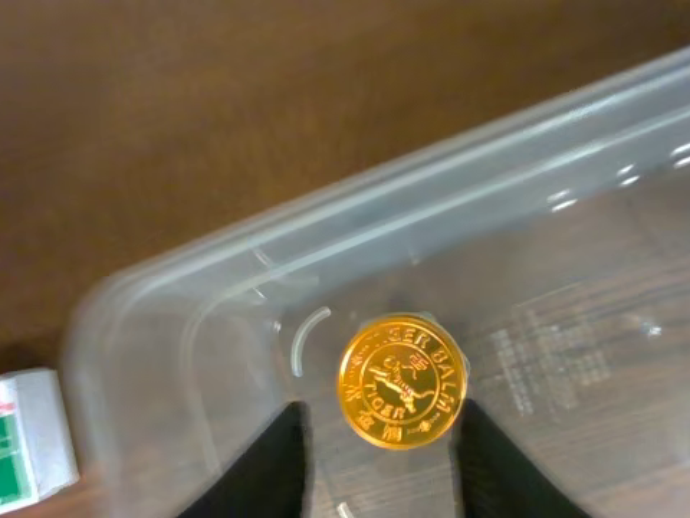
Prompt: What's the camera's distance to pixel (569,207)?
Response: approx. 19.0 centimetres

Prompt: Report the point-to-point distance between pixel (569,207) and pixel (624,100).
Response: approx. 5.3 centimetres

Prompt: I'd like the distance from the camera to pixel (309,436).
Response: approx. 20.2 centimetres

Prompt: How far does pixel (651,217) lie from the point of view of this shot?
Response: approx. 18.3 centimetres

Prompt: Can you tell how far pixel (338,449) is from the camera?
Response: approx. 19.9 centimetres

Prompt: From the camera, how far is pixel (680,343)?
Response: approx. 17.5 centimetres

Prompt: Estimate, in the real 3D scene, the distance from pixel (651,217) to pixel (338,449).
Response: approx. 16.4 centimetres

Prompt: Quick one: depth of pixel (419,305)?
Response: approx. 19.9 centimetres

